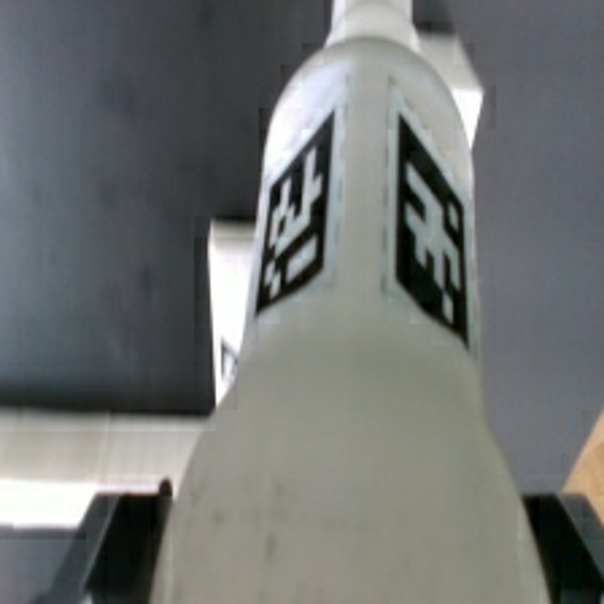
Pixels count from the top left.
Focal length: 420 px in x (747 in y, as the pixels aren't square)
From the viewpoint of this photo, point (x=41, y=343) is 236 millimetres away.
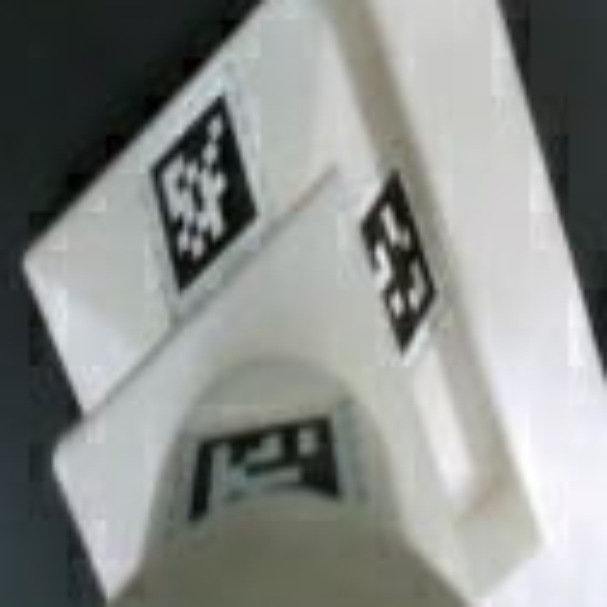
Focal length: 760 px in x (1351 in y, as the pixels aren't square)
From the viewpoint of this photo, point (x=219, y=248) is 164 millimetres away.
